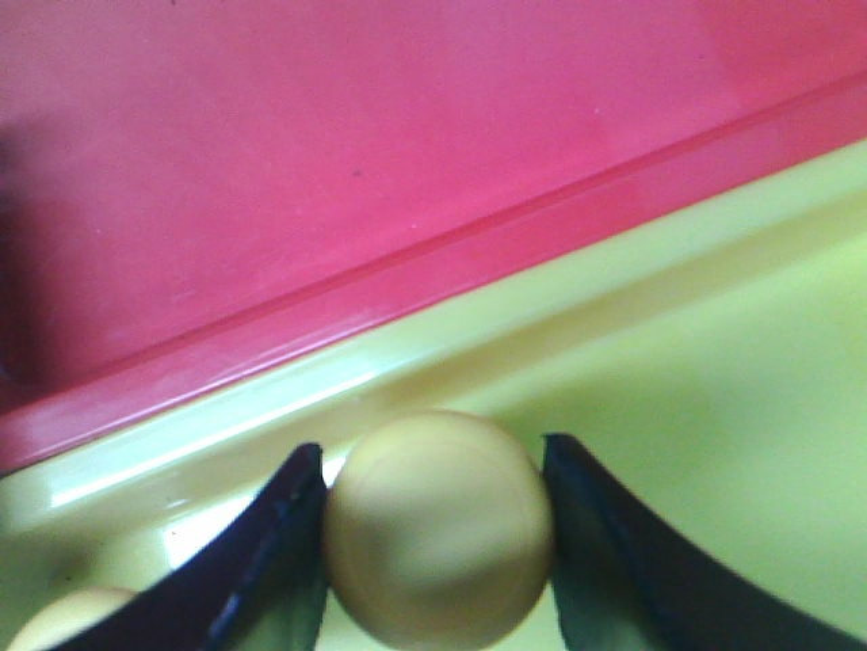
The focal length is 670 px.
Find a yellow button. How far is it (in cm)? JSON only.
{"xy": [438, 529], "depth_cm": 9.9}
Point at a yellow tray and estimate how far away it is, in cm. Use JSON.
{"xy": [706, 366], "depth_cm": 19.3}
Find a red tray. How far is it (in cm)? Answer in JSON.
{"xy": [337, 164], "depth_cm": 21.1}
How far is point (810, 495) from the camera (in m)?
0.186
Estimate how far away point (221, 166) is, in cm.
21.3
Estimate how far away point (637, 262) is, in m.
0.169
